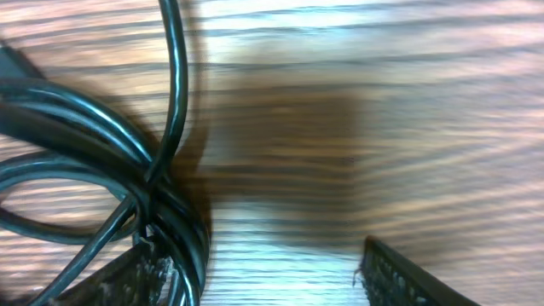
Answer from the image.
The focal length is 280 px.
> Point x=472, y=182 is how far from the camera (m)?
0.090 m
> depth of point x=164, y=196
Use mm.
90 mm
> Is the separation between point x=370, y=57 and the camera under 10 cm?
yes
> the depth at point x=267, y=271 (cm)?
10.3 cm
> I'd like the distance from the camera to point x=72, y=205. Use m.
0.103 m
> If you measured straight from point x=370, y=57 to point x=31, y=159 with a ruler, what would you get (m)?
0.117 m
